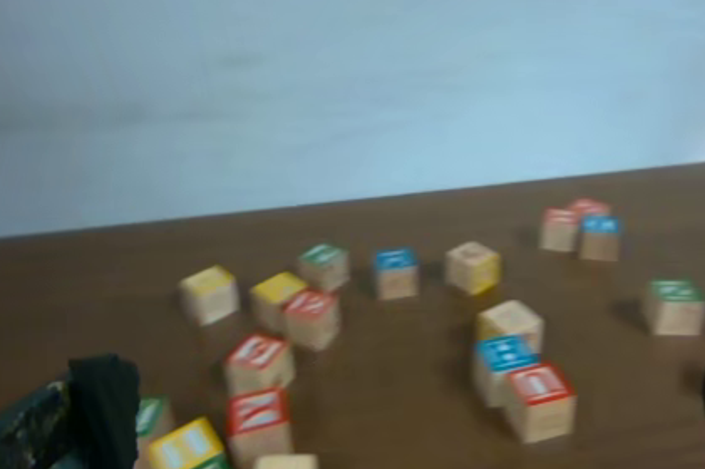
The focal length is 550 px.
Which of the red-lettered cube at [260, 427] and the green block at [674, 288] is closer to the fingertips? the red-lettered cube
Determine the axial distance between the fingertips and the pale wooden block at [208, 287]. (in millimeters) 283 mm
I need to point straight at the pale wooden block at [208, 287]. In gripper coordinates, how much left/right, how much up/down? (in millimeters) left by 156 mm; down by 190 mm
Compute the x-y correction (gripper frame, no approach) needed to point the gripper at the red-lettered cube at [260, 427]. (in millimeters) left by 80 mm; down by 181 mm
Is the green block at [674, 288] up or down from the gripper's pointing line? down
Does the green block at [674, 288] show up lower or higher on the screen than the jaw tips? higher
